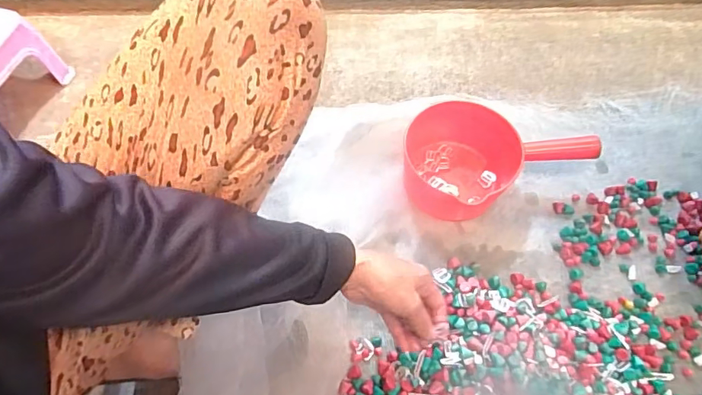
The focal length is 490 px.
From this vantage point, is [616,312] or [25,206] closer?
[25,206]

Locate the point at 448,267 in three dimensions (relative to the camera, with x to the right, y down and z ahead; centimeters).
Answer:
(12.4, 8.9, 62.9)

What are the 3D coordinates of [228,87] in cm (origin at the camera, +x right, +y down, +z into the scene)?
(-8.7, -7.8, 34.7)

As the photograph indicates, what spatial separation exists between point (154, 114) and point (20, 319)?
0.161 m

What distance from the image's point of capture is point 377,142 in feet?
2.308

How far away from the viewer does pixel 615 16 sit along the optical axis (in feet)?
3.463

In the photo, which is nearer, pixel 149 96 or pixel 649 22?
pixel 149 96

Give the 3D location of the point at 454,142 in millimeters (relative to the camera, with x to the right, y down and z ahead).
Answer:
(150, -79, 715)

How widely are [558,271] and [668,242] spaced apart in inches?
6.18

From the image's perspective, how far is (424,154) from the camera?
70.4 cm

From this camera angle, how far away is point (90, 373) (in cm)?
41.3

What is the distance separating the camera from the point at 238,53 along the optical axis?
34.6 cm

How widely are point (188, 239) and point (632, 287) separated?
55.0 centimetres

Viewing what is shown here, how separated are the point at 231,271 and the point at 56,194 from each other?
14.6 centimetres

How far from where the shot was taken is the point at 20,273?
232 millimetres

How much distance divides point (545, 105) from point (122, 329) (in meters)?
0.644

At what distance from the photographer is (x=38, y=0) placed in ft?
3.362

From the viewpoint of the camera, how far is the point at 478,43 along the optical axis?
1.025 metres

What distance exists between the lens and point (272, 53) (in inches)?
13.91

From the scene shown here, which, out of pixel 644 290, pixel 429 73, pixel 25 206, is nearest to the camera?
pixel 25 206

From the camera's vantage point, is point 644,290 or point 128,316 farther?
point 644,290

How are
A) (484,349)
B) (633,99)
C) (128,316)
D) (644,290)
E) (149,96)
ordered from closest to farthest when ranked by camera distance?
(128,316)
(149,96)
(484,349)
(644,290)
(633,99)

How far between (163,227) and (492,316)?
1.315 ft
